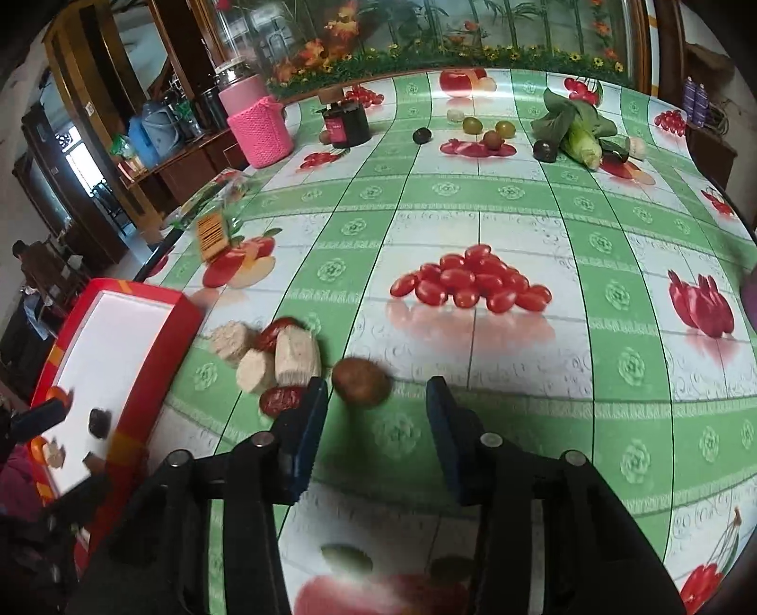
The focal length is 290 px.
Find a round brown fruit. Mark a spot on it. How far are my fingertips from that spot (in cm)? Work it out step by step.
Where the fingertips would meet: pixel (377, 392), depth ~ 12.9 cm
Round brown fruit: pixel (361, 383), depth ~ 12.5 cm
Forward = object depth - fingertip depth = 12.5 - 12.9 = -0.4 cm
Right of the fingertips ~ -0.7 cm
Down from the fingertips ~ -0.5 cm
Straight-line distance = sqrt(forward**2 + right**2 + down**2) = sqrt((-0.4)**2 + (-0.7)**2 + (-0.5)**2) = 0.9 cm
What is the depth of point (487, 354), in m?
0.139
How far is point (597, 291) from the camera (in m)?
0.141
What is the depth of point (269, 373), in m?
0.147
